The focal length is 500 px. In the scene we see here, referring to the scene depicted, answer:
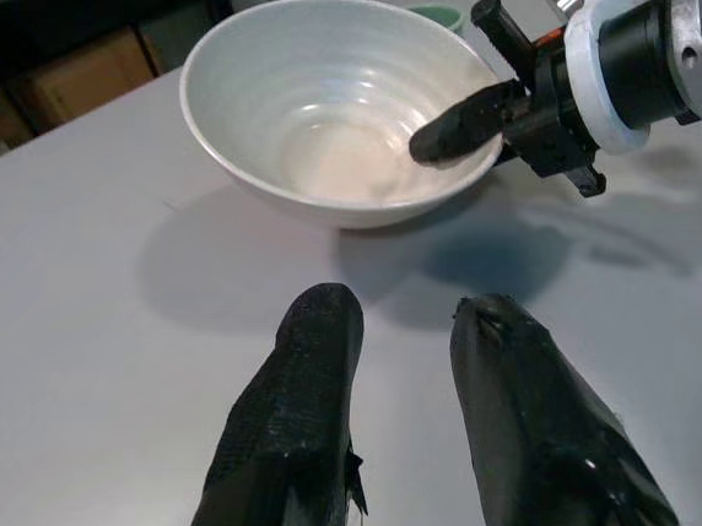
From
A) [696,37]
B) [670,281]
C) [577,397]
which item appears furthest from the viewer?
[670,281]

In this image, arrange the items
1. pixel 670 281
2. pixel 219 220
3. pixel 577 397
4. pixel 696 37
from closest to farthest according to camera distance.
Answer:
pixel 577 397 < pixel 696 37 < pixel 670 281 < pixel 219 220

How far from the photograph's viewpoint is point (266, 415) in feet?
0.200

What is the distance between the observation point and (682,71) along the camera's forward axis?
170 mm

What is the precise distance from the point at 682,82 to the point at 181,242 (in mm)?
275

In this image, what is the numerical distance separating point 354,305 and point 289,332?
0.058 feet

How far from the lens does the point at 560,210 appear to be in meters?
0.282

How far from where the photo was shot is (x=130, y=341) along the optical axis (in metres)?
0.265

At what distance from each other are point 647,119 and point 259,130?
18.3cm

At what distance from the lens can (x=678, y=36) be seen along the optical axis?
169 millimetres

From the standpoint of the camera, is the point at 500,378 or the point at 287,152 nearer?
the point at 500,378

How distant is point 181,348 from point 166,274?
0.064 meters

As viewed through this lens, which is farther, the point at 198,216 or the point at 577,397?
the point at 198,216

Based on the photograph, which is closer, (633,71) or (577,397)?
(577,397)

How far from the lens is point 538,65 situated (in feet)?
0.685

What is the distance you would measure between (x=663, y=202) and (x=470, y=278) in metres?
0.118

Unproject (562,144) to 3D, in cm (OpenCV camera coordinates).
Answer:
(8.7, -4.9, 20.2)

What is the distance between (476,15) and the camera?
0.726ft

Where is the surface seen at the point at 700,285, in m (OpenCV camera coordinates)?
(0.162, 0.010, 0.225)

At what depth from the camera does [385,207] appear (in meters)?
0.199

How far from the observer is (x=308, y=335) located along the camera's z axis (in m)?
0.074

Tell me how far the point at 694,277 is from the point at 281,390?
0.781 feet

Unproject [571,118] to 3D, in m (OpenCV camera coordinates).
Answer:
(0.088, -0.058, 0.197)
